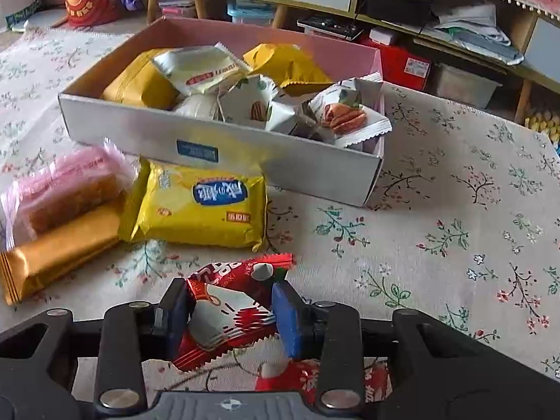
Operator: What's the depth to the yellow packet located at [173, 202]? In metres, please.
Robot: From the viewpoint of this photo, the yellow packet located at [173, 202] is 0.225m away.
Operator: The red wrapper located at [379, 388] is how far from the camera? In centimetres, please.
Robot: The depth of the red wrapper located at [379, 388] is 16.7cm.
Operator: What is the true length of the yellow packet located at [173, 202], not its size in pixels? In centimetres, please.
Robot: Taking its longest dimension, the yellow packet located at [173, 202] measures about 8.7cm.
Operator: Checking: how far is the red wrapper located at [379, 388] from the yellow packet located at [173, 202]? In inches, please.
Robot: The red wrapper located at [379, 388] and the yellow packet located at [173, 202] are 6.2in apart.
